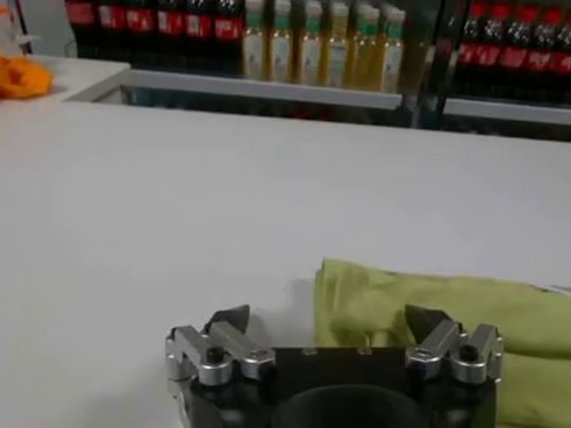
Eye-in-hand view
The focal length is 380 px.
Question: Where along the depth axis is the surface at column 230, row 121, counting from the camera (millimeters)?
Answer: 531 millimeters from the camera.

Question: Where along the depth axis is the surface at column 218, row 43, counting from the camera (millimeters)?
Answer: 975 millimeters from the camera.

Question: Where along the depth axis is the surface at column 6, row 285, counting from the camera (millimeters)?
Answer: 251 millimeters from the camera.

